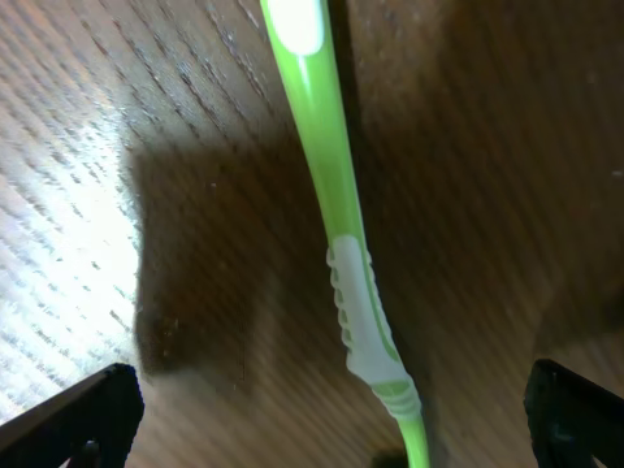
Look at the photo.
Am I right that point (206, 173) is closer to the camera than point (521, 410), or not?
yes
i need the depth for point (429, 354)
Around 4.0 inches.
Kindly provide the distance between point (521, 410) and point (505, 363).
About 0.7 inches apart.
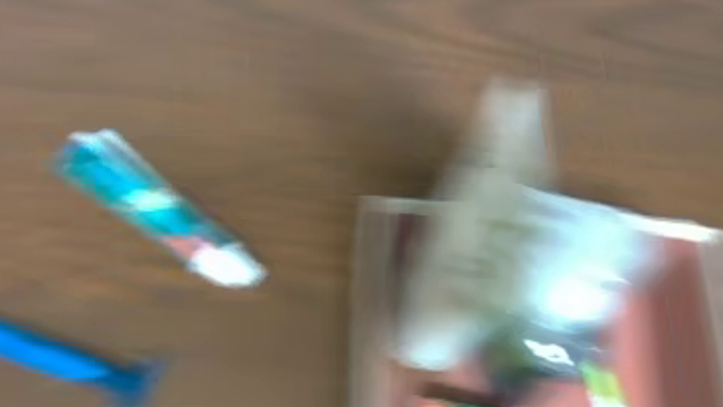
Am I right that point (552, 249) is closer to the camera than point (99, 119), or not?
yes
i need the depth for point (597, 182)
Around 18.0 inches.
Kindly provide the distance between point (609, 22) and point (334, 28).
About 9.0 inches apart.
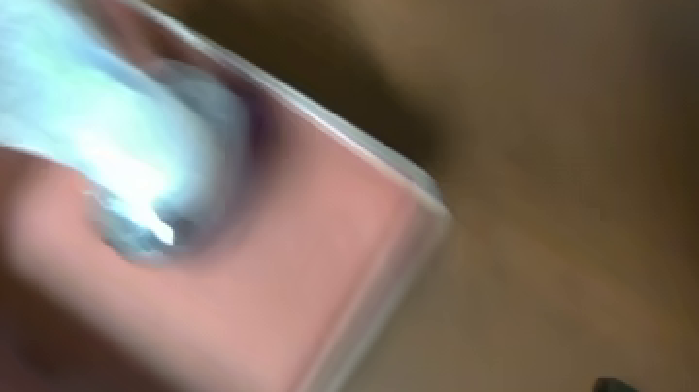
i need the depth for point (447, 253)
Around 13.5 inches.
Kindly provide the distance between point (282, 132) and point (468, 39).
About 4.6 inches apart.
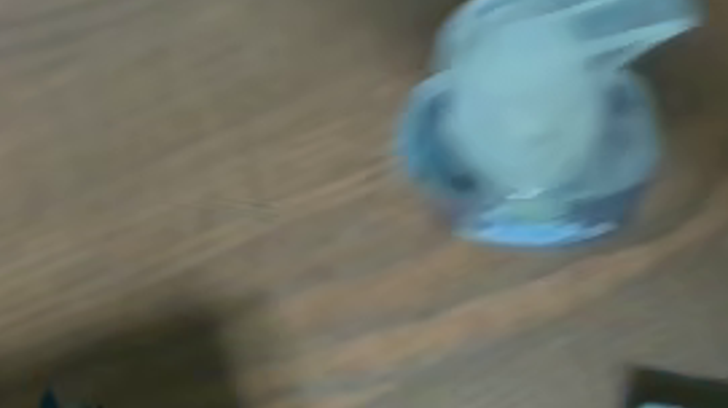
i need the depth for point (251, 358)
Around 14.3 inches.
Kindly provide the distance between point (522, 108) and point (629, 267).
About 6.1 inches apart.
